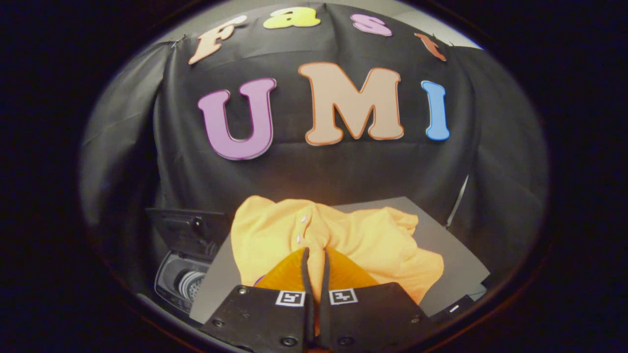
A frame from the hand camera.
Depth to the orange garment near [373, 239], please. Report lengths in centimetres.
Its depth is about 15.9 centimetres.

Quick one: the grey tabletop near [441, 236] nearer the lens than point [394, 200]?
Yes.

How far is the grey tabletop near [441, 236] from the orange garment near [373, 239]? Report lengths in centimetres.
Approximately 16.2 centimetres.

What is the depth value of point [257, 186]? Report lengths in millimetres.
558 millimetres, roughly.

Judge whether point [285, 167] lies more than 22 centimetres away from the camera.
Yes.

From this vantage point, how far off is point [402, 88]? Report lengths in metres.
The depth is 0.403 metres.

